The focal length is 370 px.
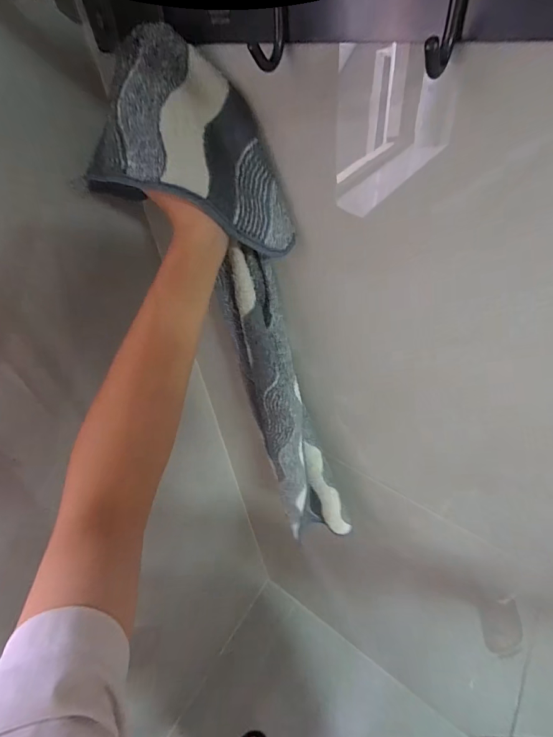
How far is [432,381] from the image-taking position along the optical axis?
1.012 m

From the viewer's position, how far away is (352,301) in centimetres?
85.6

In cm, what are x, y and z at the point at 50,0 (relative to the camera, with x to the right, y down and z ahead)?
(-17.7, -28.9, 29.3)

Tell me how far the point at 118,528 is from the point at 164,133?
0.947 ft

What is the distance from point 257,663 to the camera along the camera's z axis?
1321mm

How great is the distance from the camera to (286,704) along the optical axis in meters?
1.266

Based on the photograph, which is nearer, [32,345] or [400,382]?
[32,345]

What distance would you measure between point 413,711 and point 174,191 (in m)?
1.672

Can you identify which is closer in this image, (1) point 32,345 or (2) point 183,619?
(1) point 32,345

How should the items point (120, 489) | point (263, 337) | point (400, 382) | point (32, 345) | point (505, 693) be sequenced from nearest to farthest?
point (120, 489), point (263, 337), point (32, 345), point (400, 382), point (505, 693)

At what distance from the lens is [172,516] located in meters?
1.354

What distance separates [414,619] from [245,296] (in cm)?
146.6

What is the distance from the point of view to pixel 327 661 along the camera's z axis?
52.23 inches

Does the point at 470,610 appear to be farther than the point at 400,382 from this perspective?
Yes

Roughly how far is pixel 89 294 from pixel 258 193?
495 mm

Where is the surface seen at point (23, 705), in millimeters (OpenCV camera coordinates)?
(-126, 168, 186)

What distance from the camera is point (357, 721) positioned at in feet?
4.054

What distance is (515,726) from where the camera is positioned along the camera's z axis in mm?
1176

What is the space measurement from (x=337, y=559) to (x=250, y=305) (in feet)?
4.441

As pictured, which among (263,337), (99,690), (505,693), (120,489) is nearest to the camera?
(99,690)

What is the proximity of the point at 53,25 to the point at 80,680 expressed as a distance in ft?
1.514

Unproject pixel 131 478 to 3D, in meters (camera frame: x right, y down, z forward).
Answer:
(-0.114, 0.087, 0.294)

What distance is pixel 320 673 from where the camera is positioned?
131.1 centimetres
